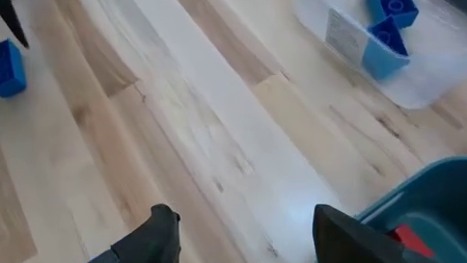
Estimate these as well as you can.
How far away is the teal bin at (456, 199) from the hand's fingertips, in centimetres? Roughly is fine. My estimate: 22 centimetres.
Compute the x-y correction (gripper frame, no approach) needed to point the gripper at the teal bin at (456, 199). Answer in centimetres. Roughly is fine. Move the gripper 17 centimetres right and 5 centimetres down.
